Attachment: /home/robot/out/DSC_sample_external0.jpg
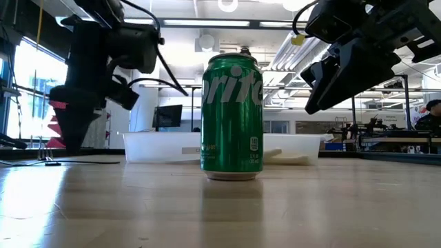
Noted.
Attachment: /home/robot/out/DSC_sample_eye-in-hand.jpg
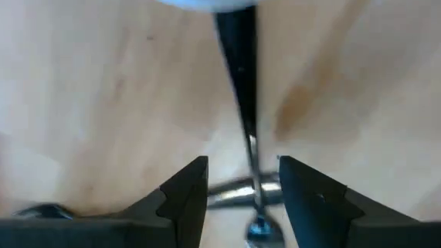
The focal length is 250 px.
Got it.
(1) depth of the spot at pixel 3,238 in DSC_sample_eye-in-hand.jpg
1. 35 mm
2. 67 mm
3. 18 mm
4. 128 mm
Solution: 1. 35 mm
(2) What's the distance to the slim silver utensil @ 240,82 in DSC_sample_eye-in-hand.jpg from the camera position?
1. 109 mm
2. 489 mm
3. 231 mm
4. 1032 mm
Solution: 1. 109 mm
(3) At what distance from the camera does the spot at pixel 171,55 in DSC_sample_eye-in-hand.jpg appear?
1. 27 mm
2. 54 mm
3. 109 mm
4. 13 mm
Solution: 3. 109 mm
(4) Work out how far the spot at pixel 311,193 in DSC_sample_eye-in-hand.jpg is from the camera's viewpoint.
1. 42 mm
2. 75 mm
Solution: 2. 75 mm
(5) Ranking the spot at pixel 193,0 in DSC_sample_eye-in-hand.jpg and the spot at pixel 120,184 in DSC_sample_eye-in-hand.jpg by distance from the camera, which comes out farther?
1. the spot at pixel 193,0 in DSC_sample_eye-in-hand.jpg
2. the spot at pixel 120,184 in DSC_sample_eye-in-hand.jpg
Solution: 2. the spot at pixel 120,184 in DSC_sample_eye-in-hand.jpg
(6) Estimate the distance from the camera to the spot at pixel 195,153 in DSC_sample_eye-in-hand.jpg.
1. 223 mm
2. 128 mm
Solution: 2. 128 mm
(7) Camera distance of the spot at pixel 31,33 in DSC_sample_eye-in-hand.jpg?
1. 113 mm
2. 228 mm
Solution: 1. 113 mm
